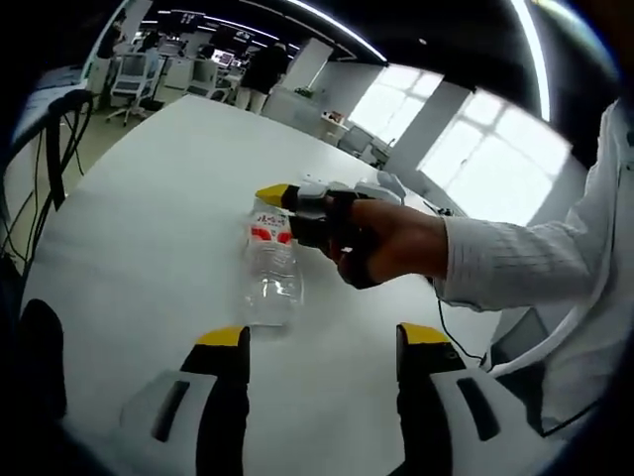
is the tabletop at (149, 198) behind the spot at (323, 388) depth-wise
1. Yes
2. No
1
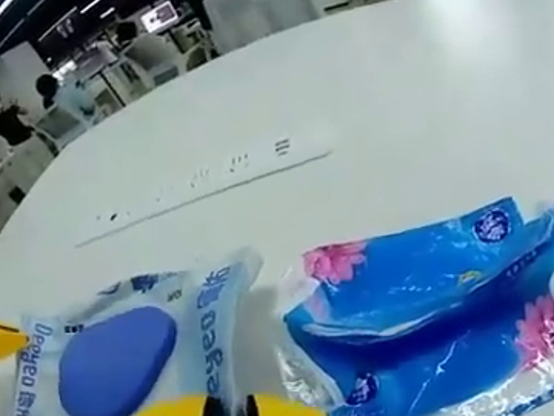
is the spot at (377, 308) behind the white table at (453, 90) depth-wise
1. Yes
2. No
2
